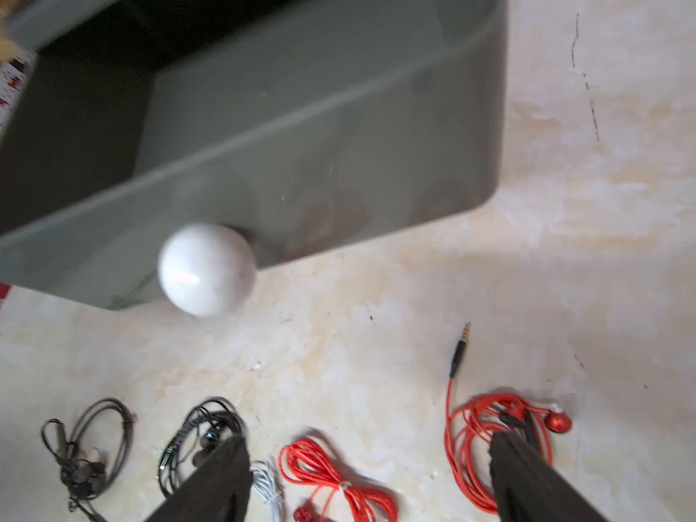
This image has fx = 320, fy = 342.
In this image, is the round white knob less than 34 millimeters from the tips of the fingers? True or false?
false

